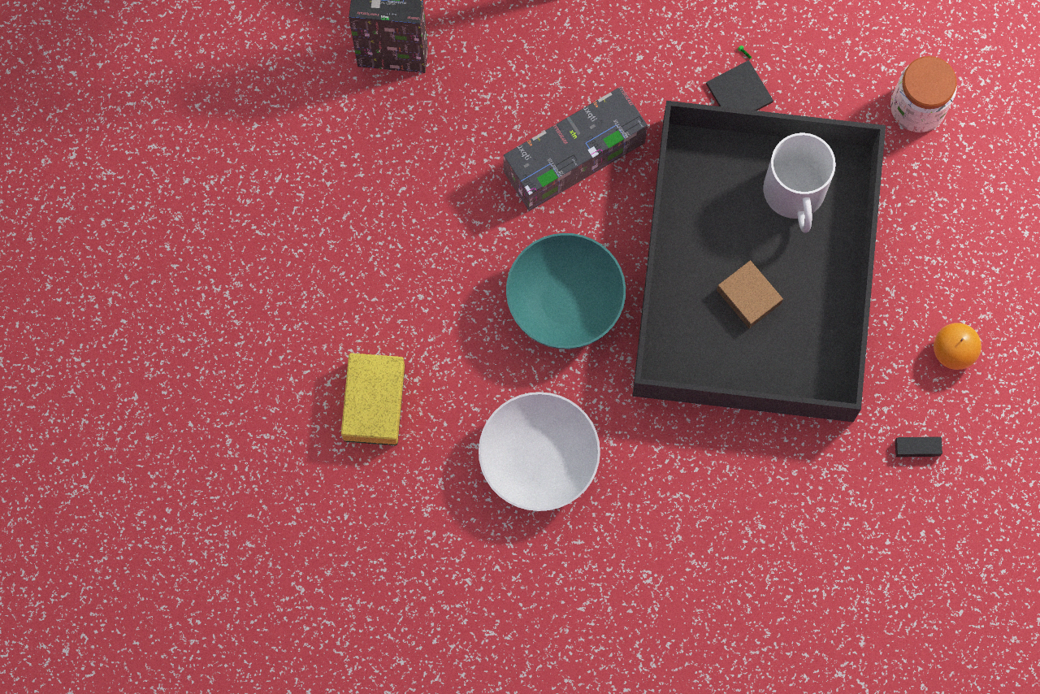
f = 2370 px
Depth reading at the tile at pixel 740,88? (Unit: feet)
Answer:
10.9
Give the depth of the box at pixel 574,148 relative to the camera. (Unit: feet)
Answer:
10.6
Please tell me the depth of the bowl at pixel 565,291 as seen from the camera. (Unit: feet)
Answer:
10.6
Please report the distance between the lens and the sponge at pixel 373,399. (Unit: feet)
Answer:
10.4
